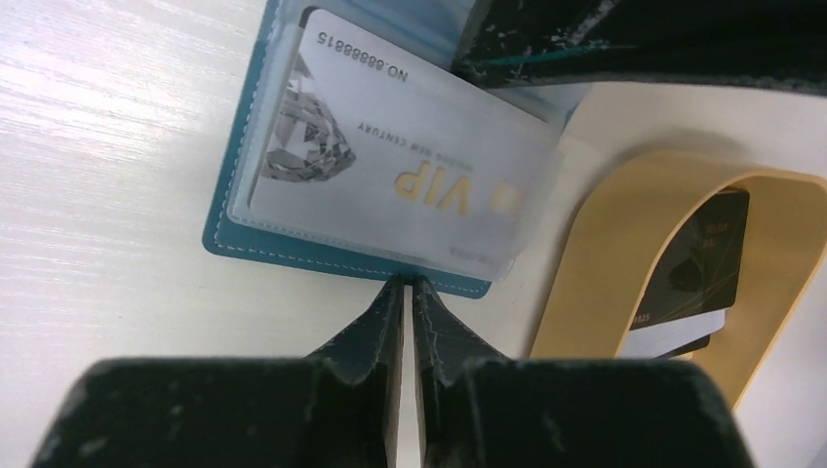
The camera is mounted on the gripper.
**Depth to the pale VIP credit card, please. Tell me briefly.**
The distance between the lens and the pale VIP credit card is 5 inches.

